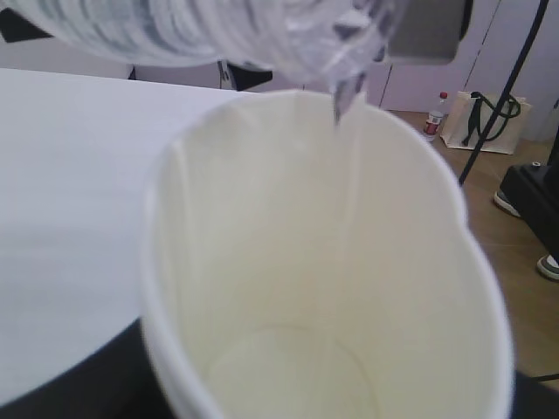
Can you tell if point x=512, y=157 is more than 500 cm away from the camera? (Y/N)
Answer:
N
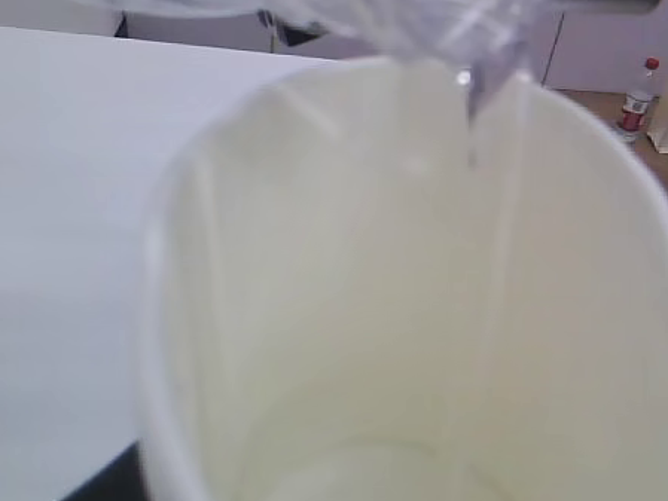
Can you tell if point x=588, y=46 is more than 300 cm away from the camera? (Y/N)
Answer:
N
